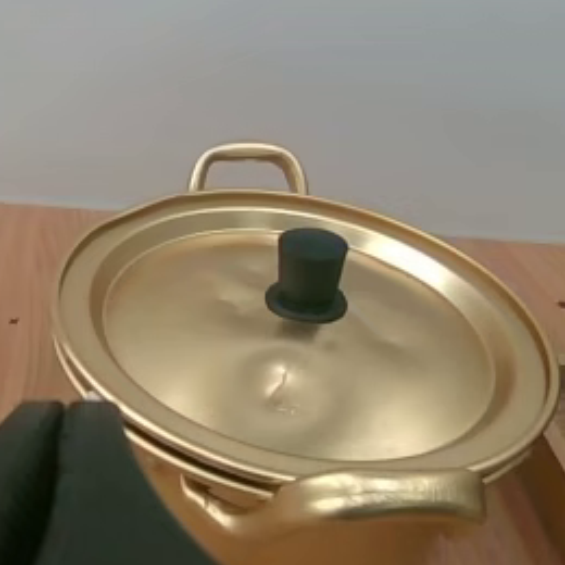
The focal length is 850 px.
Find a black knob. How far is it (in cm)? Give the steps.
Pixel: (305, 294)
Edge pixels: (306, 229), (306, 320)
Apparent size = 320 - 229 = 91 px
Real size ≈ 3.0 cm
Distance = focal length × real size / apparent size = 850 × 3.0 / 91 = 28.0 cm
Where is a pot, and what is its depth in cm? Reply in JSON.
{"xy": [324, 381], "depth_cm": 25.6}
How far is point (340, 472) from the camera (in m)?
0.204
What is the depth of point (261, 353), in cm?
26.5
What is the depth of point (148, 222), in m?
0.332
